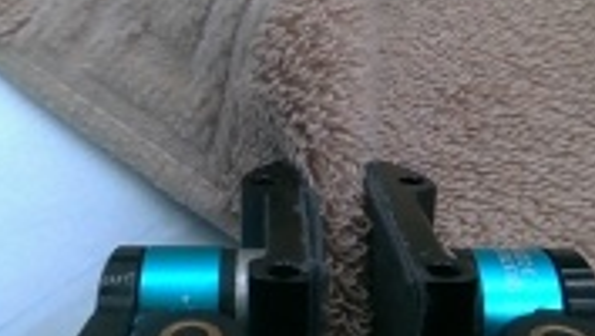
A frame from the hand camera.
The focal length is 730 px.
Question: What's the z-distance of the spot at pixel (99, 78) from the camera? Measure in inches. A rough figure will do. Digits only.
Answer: 4

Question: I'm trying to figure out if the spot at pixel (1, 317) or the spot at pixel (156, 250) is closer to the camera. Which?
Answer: spot at pixel (156, 250)

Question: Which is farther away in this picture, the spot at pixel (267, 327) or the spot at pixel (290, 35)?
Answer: spot at pixel (290, 35)

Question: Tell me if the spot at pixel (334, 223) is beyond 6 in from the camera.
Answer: no

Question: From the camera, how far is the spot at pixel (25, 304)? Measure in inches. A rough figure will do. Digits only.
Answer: 4

